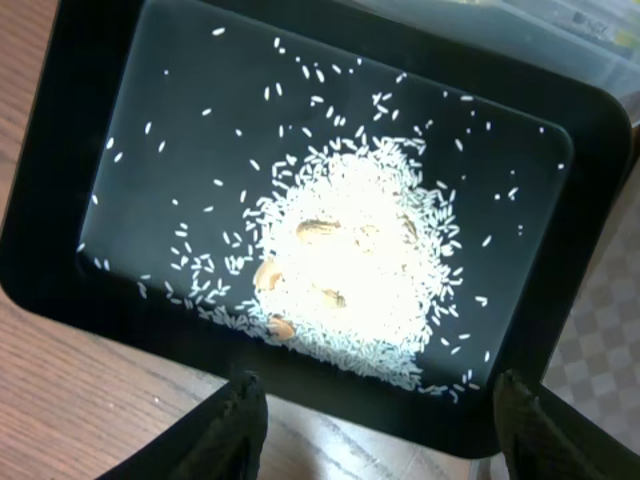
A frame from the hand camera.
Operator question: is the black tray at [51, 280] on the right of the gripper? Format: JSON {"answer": false}
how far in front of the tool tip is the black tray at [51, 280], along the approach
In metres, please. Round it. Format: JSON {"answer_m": 0.13}
